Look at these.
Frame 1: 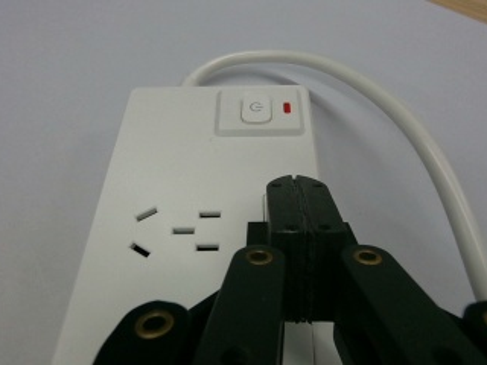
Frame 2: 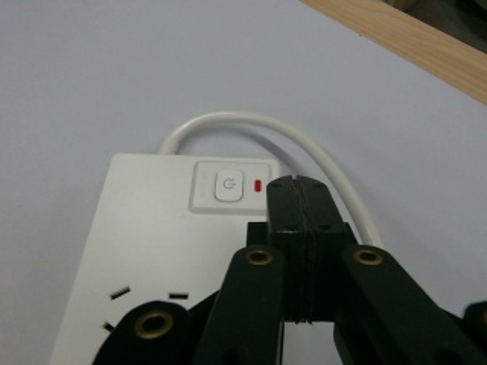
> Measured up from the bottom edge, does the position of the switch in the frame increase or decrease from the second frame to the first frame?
Increase
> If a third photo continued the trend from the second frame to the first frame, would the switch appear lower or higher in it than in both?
Higher
